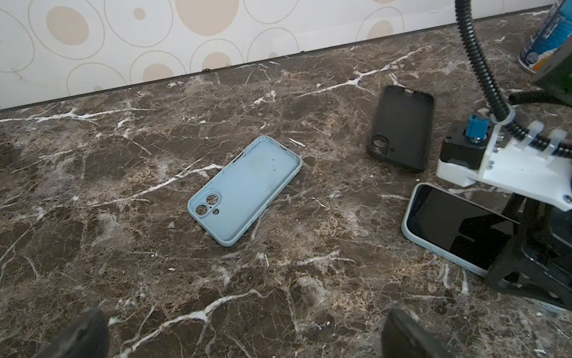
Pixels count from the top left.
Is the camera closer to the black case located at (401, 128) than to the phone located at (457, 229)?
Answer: no
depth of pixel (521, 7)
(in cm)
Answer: about 67.0 centimeters
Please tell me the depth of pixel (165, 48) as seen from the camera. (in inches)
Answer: about 18.7 inches
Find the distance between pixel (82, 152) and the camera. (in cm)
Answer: about 38.1 centimeters
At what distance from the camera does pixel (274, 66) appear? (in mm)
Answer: about 509 millimeters
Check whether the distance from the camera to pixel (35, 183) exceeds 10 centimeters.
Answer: yes
